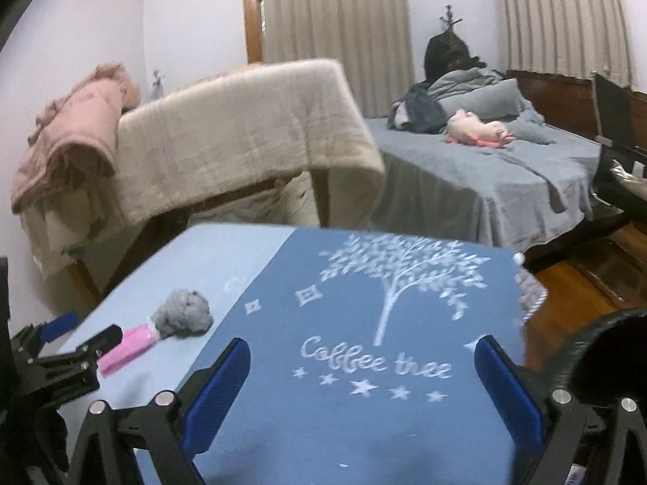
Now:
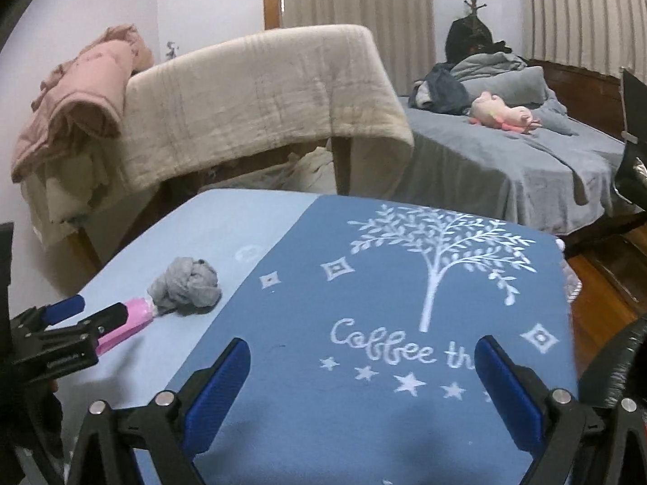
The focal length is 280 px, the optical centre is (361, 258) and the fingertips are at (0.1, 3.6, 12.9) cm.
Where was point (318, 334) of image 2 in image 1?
[292, 350]
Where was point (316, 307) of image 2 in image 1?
[291, 328]
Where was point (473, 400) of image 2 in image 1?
[417, 401]
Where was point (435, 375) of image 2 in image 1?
[385, 380]
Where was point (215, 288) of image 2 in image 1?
[207, 314]
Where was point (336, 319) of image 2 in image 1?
[306, 337]
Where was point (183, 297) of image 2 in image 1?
[181, 323]
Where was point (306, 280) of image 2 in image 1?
[283, 306]
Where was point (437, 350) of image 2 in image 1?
[388, 359]
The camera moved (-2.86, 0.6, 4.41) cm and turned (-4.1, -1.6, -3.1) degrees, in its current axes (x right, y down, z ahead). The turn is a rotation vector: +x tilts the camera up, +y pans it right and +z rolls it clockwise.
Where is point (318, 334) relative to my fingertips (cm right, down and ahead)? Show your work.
Same point in image 1: (292, 350)
Lens distortion: too large to triangulate
Estimated depth ≈ 20.2 cm
Right of the camera ≈ -3.2 cm
Down from the camera ≈ 5.6 cm
Offset = (right, down, depth) - fingertips = (-3.2, 5.6, 20.2) - (0.1, 3.6, 12.9) = (-3.3, 2.0, 7.3) cm
Is that point where the fingertips would close? no
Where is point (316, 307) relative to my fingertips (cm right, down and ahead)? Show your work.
Same point in image 1: (291, 328)
Lens distortion: too large to triangulate
Estimated depth ≈ 22.3 cm
Right of the camera ≈ -3.7 cm
Down from the camera ≈ 4.0 cm
Offset = (right, down, depth) - fingertips = (-3.7, 4.0, 22.3) - (0.1, 3.6, 12.9) = (-3.8, 0.4, 9.4) cm
Is that point where the fingertips would close? no
